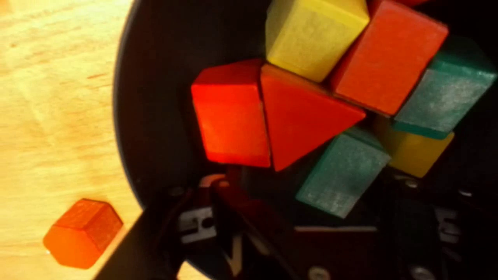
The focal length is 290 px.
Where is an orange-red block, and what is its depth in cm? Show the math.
Position in the image: (393, 58)
Endpoints: (356, 40), (420, 76)
Apparent size = √((420 − 356)² + (76 − 40)²) = 73 px
Actual size ≈ 2.7 cm
Distance from the camera = focal length × actual size / apparent size = 290 × 2.7 / 73 = 10.7 cm
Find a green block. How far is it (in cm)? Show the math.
Position in the image: (342, 175)
Endpoints: (316, 207), (372, 135)
Apparent size = √((372 − 316)² + (207 − 135)²) = 91 px
Actual size ≈ 4.2 cm
Distance from the camera = focal length × actual size / apparent size = 290 × 4.2 / 91 = 13.4 cm
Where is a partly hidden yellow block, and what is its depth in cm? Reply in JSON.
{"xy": [418, 149], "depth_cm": 12.4}
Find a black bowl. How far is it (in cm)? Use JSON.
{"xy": [156, 78], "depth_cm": 10.5}
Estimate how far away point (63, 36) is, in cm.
15.9
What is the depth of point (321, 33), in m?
0.099
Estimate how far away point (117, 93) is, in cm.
9.0
